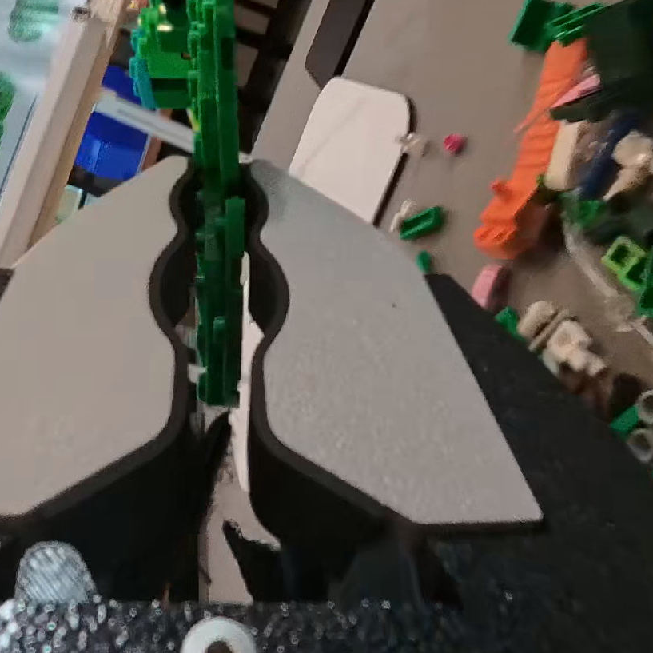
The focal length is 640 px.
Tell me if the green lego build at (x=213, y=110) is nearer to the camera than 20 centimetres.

yes

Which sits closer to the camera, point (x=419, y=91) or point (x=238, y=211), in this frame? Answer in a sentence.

It looks like point (x=238, y=211) is nearer.

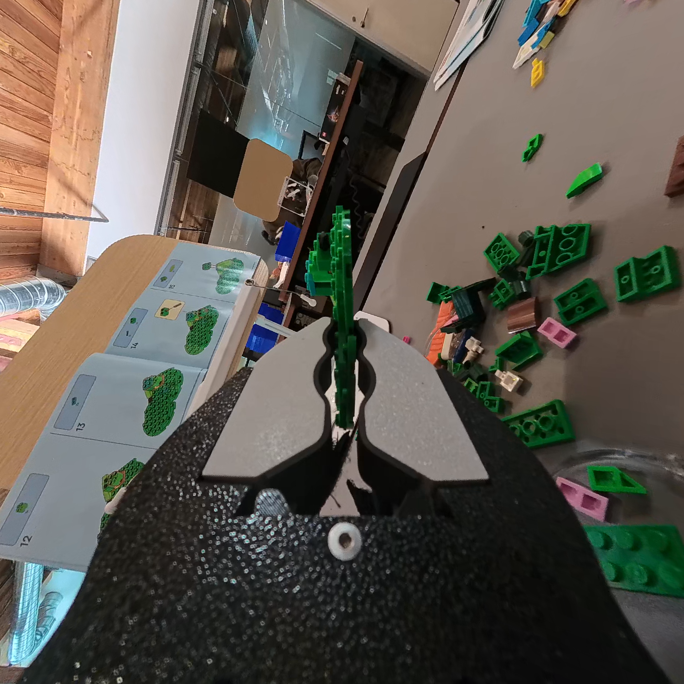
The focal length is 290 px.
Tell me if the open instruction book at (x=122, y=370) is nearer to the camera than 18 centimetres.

no

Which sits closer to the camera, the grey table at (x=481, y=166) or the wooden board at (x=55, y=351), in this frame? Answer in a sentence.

It looks like the grey table is nearer.

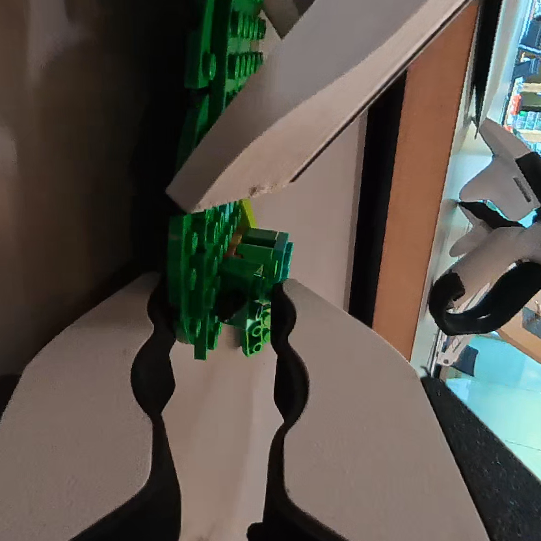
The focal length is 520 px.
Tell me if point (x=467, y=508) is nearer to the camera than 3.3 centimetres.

no

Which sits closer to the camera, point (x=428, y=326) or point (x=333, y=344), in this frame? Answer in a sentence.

It looks like point (x=333, y=344) is nearer.

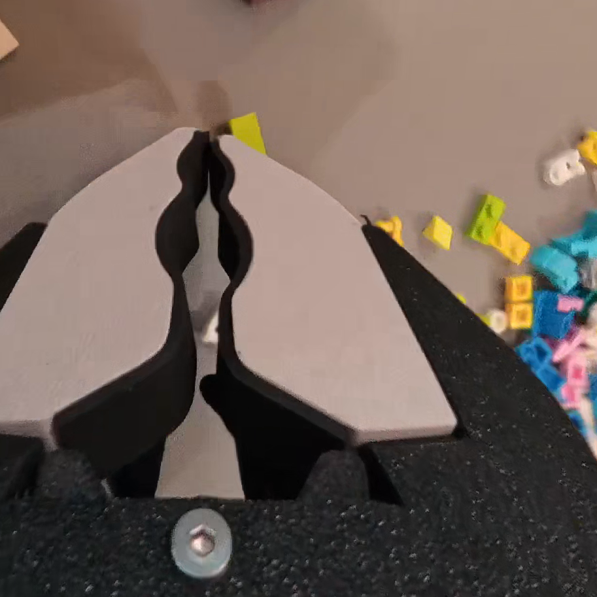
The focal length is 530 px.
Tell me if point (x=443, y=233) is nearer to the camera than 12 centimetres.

no

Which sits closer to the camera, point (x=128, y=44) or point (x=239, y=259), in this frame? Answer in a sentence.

It looks like point (x=239, y=259) is nearer.

